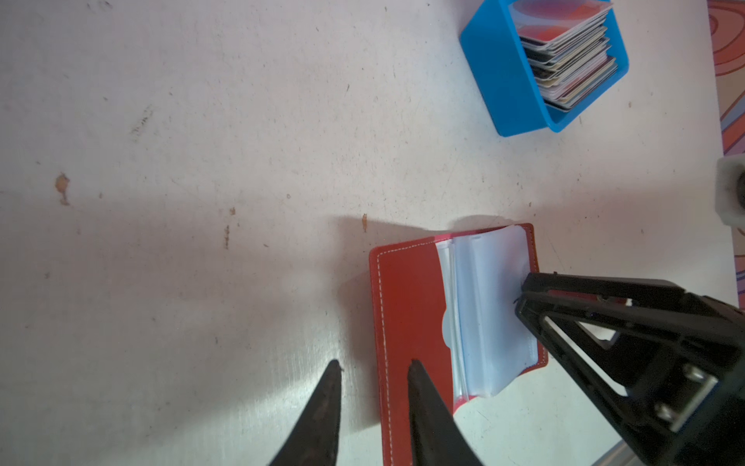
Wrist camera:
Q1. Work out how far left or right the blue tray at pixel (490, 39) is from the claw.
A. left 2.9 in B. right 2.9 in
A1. B.

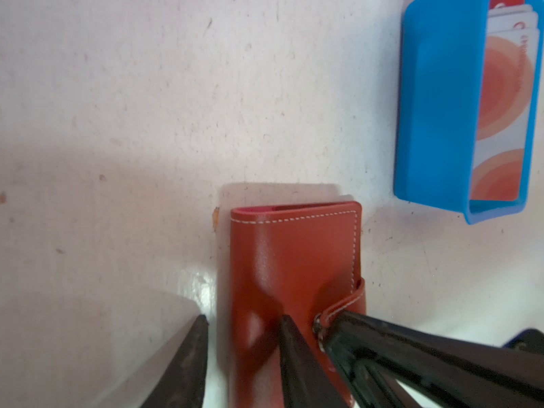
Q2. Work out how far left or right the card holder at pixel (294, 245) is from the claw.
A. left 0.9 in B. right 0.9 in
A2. B.

